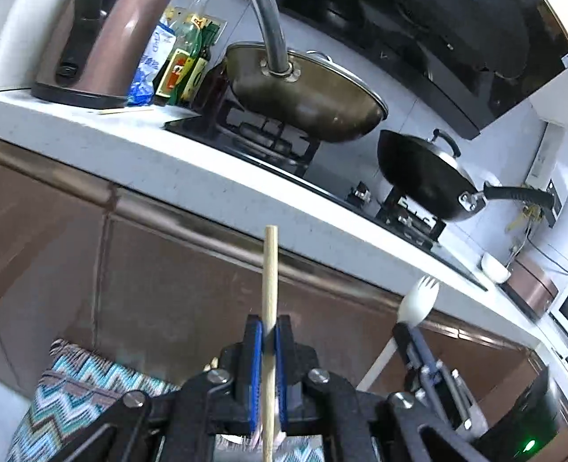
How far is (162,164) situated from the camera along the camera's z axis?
0.704ft

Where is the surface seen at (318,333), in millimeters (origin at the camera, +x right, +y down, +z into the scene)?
(46, 131, 335)

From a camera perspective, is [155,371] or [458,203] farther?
[458,203]

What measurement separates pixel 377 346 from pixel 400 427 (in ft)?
1.162

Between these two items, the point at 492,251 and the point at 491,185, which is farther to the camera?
the point at 492,251

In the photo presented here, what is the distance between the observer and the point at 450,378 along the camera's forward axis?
175mm

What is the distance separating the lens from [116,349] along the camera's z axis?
317mm

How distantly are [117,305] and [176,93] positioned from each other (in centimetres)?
52.4

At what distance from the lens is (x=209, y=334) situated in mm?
317

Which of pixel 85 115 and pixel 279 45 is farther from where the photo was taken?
pixel 279 45

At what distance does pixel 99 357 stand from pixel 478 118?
45.86 inches

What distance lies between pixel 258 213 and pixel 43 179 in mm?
237

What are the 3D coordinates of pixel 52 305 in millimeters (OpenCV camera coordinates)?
(-326, 98, 271)

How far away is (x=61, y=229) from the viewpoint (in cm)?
22.9

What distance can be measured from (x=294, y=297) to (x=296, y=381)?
9.01 inches

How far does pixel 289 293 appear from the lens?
0.298 metres

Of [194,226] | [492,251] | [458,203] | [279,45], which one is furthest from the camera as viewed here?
[492,251]

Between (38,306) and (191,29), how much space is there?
574 millimetres

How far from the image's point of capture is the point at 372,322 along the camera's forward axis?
338 millimetres

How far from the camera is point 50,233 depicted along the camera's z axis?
0.228m

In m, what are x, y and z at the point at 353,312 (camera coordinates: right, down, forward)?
(0.088, 0.100, 0.324)

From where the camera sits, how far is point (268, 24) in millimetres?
243

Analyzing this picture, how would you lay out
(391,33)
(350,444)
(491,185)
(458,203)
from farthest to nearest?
1. (391,33)
2. (458,203)
3. (491,185)
4. (350,444)
